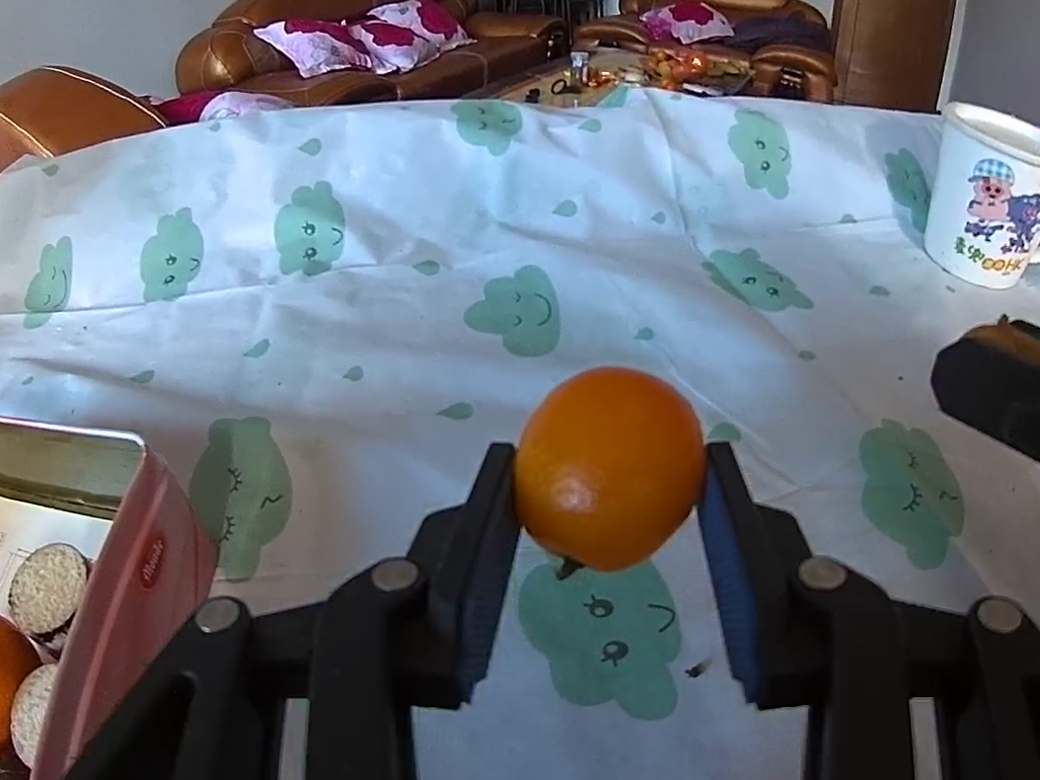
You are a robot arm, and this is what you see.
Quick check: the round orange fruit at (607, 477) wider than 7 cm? no
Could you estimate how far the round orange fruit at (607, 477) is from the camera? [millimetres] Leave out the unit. 99
